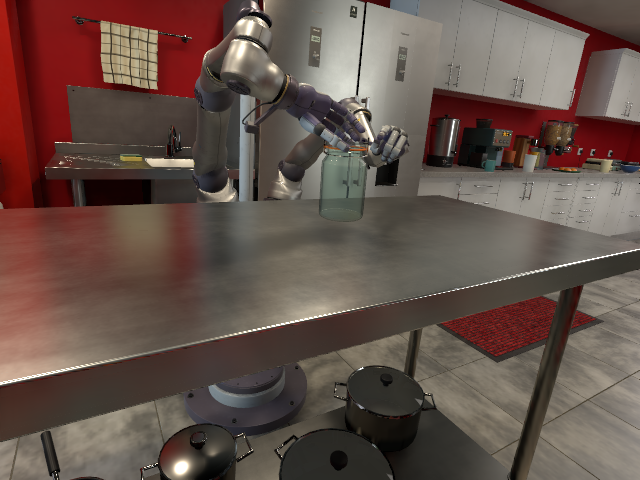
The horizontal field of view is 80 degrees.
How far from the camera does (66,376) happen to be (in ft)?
0.948

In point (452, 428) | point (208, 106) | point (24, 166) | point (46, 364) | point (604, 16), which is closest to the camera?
point (46, 364)

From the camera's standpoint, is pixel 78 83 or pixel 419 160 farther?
pixel 419 160

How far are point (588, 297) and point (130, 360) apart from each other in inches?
143.43

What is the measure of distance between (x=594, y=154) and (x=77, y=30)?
19.027 feet

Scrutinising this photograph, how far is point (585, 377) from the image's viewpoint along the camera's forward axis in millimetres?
2004

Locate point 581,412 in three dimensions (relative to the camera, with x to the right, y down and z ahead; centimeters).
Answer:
(119.9, 79.1, 173.7)

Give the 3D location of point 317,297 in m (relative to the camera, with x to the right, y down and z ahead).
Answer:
(-0.003, 0.068, 0.445)

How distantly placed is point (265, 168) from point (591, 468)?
1932mm

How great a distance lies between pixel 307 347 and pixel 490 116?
4077 mm

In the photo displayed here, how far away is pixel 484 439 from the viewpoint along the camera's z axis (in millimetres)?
1537

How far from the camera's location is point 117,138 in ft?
7.417

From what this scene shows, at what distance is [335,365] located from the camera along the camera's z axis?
1943 mm

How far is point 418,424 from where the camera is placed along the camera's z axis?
3.691ft

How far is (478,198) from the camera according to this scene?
3.193 m

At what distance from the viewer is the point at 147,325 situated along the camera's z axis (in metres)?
0.359

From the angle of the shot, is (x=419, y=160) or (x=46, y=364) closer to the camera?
(x=46, y=364)

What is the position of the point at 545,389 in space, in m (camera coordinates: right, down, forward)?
(0.546, 0.362, 0.918)

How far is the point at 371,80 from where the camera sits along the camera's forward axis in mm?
2240

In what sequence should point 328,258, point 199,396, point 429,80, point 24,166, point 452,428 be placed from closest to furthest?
point 328,258 → point 452,428 → point 199,396 → point 24,166 → point 429,80

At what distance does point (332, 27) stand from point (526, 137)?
8.523 ft

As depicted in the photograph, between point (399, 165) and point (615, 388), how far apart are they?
1698 millimetres

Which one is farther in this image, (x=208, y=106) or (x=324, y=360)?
(x=324, y=360)
